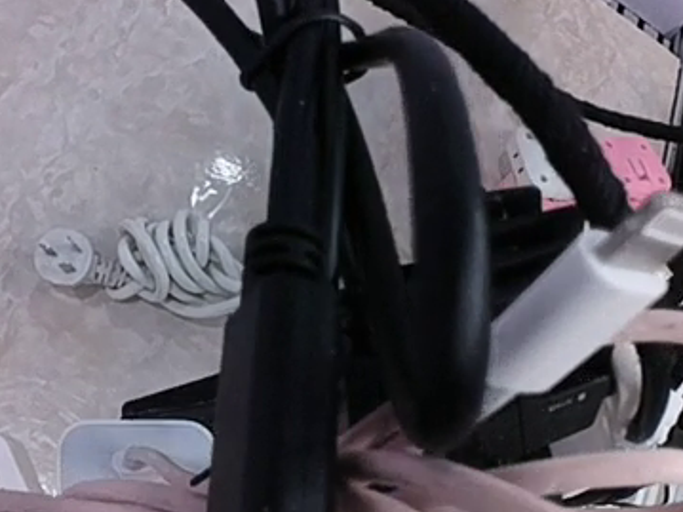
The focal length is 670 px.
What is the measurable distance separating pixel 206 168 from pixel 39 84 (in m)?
0.14

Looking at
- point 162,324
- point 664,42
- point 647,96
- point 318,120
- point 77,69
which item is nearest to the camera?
point 318,120

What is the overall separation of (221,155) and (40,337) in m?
0.17

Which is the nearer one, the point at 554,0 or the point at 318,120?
the point at 318,120

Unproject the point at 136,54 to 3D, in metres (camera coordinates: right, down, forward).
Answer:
(-0.150, -0.145, 0.459)

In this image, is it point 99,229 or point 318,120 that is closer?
point 318,120

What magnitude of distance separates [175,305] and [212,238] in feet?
0.16

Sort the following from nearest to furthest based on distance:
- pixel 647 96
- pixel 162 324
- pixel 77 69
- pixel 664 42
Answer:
pixel 162 324
pixel 77 69
pixel 647 96
pixel 664 42

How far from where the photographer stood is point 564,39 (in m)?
0.60

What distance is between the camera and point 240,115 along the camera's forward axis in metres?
0.47

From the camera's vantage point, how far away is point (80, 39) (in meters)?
0.45

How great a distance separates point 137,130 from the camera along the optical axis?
1.439 feet

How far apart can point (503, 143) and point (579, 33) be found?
0.19 m

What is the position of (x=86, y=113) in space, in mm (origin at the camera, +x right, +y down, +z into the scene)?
(-175, -96, 431)

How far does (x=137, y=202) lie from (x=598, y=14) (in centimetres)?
50.5

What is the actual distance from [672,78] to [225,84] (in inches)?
18.64

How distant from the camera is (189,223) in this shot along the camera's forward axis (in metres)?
0.39

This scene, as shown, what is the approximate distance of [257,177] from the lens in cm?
45.3

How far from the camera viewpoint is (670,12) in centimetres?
69.7

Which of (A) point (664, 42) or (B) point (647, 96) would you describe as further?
(A) point (664, 42)

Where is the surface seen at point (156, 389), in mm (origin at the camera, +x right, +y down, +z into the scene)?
(-110, 79, 385)

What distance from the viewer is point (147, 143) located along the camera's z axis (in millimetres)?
437

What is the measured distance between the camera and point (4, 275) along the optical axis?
1.242ft
